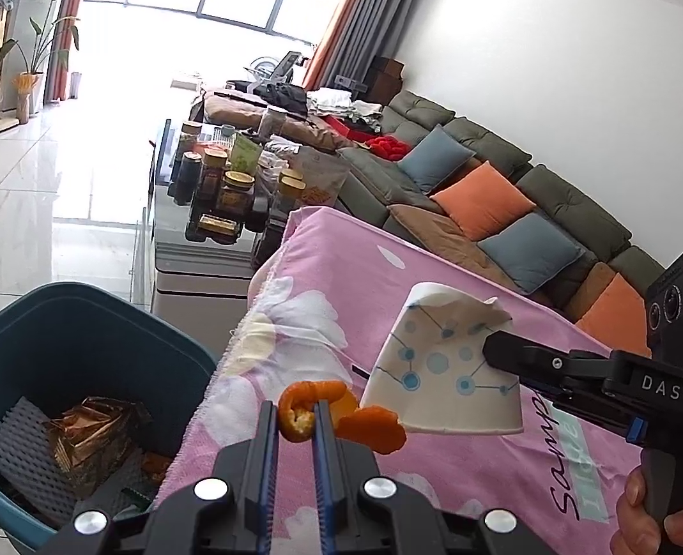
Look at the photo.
The scene depth at the crumpled paper cup at (442,377) is eighteen centimetres.
Seen from the camera, the orange peel at (306,414) lies at a depth of twelve centimetres.
The vector from the teal bin at (46,347) to the pink blanket at (448,476) has a length of thirty-one centimetres.
The distance from the camera to the pink blanket at (448,476) is twenty-one centimetres.
Seen from the camera, pixel (471,248) lies at a depth of one hundred sixty-eight centimetres.
The teal bin at (46,347) lies at roughly twenty-four centimetres from the camera.
The segment joining pixel (62,103) and the orange peel at (306,414) has a length of three hundred sixty-four centimetres.
